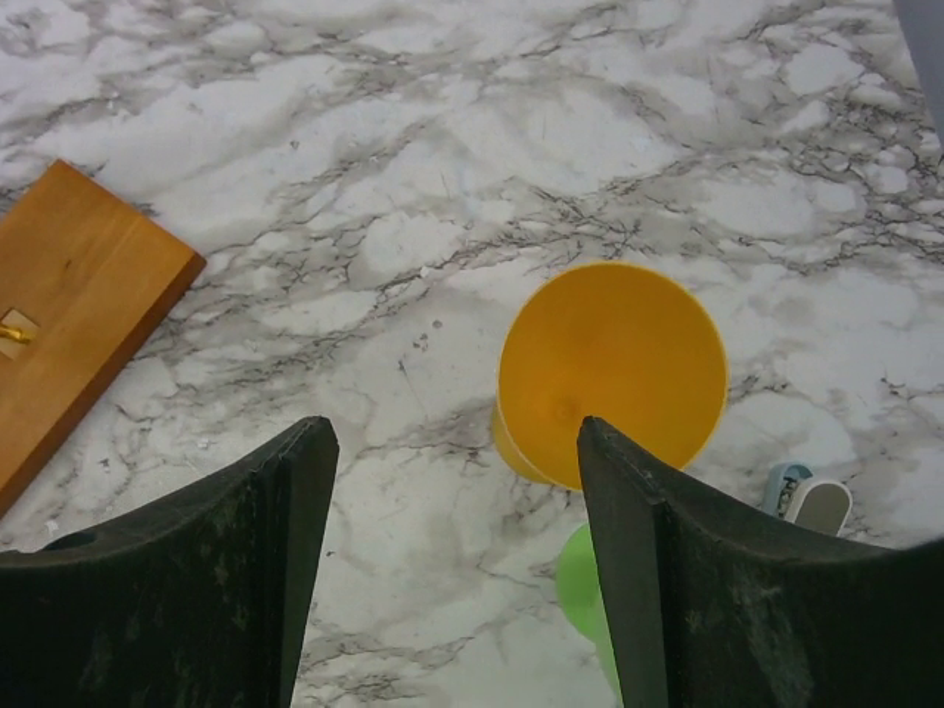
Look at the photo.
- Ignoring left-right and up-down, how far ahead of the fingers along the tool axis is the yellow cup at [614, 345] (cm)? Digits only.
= 7
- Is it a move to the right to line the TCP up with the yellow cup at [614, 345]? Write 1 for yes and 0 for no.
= 1
